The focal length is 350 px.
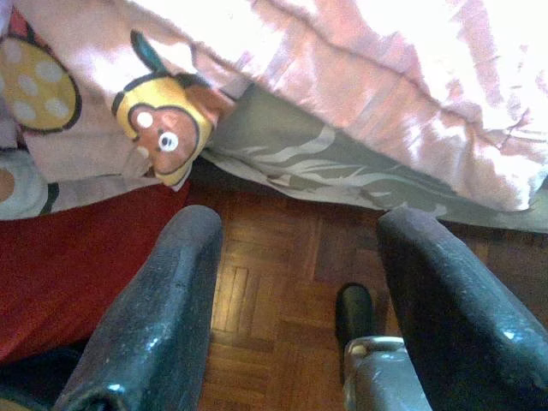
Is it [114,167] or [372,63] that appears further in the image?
[114,167]

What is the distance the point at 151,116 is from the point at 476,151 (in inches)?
9.63

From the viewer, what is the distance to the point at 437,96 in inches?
9.83

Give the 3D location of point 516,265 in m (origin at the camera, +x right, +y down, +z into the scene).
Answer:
(0.462, 0.114, 0.642)

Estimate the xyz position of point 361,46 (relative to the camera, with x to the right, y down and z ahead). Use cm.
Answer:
(6.3, -11.2, 24.0)

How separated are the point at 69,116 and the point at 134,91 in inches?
2.84

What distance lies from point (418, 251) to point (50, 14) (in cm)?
27.1

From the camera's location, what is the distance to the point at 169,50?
231mm

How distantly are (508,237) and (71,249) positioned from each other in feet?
2.423

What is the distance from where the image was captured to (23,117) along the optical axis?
276 millimetres

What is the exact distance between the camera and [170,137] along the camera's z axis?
249 mm

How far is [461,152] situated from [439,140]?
0.019 metres

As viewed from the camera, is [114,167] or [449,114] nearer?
[449,114]

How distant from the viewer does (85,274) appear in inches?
18.67

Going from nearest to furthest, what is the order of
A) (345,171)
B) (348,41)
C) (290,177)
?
(348,41), (345,171), (290,177)

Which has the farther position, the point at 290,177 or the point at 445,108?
the point at 290,177

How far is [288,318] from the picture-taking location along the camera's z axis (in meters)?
0.668

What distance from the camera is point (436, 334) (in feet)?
0.229

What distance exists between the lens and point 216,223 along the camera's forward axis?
97mm

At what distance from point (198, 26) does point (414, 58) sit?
153 mm

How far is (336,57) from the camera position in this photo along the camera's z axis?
249 millimetres

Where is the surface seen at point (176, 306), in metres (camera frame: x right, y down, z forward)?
(-0.017, 0.018, 0.061)

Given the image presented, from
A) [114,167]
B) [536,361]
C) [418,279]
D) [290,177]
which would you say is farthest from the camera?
[290,177]
